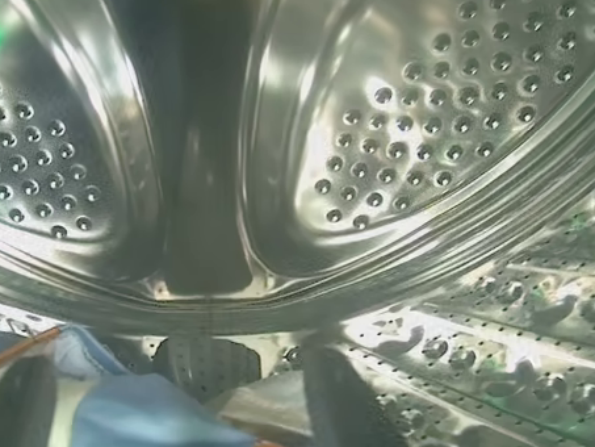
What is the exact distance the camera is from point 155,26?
31.3 cm

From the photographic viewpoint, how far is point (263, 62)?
1.068 feet

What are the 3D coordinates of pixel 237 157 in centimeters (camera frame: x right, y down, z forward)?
(-3.2, -3.4, 34.5)

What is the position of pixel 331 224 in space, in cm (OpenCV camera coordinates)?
(1.9, 0.2, 37.5)

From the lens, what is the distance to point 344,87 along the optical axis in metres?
0.345

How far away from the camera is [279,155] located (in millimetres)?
352

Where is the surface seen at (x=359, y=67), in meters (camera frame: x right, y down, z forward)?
(0.030, -0.076, 0.341)

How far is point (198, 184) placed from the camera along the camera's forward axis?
0.348m

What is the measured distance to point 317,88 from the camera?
34.2 cm

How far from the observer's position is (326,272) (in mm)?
378

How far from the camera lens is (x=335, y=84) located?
34.3 centimetres

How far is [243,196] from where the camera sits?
1.167ft
